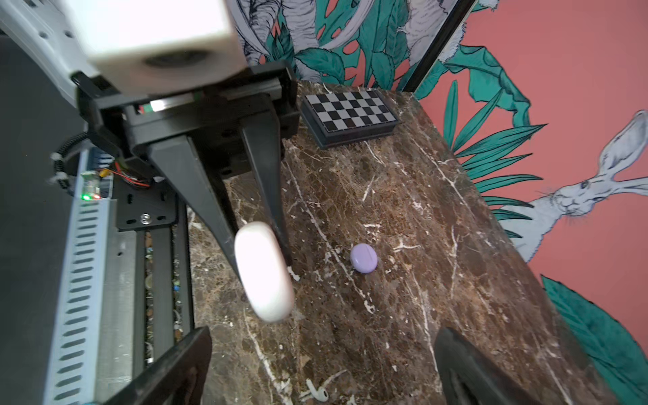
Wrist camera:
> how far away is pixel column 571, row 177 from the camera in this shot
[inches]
19.6 in
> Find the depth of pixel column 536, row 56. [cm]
52.6 cm
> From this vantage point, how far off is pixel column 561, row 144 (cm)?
50.6 cm
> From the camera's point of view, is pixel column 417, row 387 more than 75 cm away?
no
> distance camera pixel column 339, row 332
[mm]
339 mm
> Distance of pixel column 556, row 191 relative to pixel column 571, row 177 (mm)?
37 mm
